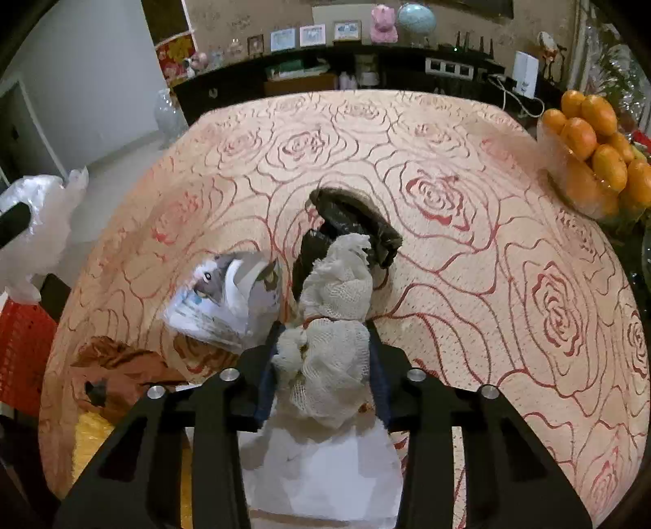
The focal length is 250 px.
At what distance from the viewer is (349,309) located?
0.367 feet

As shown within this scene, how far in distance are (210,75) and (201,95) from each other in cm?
12.9

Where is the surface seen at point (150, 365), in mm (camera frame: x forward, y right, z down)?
(108, -96, 54)

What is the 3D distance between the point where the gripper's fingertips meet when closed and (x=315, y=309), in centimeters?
2.3

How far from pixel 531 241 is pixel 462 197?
0.252ft

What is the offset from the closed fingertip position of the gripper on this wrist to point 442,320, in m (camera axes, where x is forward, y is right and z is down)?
(0.009, 0.071, -0.004)

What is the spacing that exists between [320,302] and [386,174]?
6.50 inches

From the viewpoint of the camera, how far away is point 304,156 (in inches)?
10.27

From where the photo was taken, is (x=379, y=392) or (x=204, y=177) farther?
(x=204, y=177)

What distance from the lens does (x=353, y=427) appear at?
3.68 inches

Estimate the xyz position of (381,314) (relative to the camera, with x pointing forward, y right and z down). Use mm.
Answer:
(147, 35, 28)

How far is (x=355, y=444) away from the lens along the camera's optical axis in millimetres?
89

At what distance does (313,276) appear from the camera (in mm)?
120

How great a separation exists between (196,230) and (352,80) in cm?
135.0

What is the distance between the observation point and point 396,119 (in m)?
0.305

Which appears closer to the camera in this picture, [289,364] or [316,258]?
[289,364]

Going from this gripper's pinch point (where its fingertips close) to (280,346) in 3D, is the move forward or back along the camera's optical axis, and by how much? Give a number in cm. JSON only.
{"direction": "back", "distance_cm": 2.7}

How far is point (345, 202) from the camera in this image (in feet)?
0.477

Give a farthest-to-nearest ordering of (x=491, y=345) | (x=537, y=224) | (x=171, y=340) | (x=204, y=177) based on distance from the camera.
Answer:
(x=204, y=177) → (x=537, y=224) → (x=171, y=340) → (x=491, y=345)

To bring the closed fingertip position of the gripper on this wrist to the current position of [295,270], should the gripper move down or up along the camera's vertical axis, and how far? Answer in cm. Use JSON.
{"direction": "up", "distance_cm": 3.5}

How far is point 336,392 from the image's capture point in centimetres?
9.2

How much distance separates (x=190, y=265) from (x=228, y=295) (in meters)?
0.088

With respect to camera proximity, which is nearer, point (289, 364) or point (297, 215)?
point (289, 364)

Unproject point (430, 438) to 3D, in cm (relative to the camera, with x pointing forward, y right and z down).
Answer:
(5.0, 2.8, 4.4)

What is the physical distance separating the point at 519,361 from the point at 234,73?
1.417 m

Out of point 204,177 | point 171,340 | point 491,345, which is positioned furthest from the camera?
point 204,177

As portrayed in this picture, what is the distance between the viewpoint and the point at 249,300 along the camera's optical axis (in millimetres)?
117
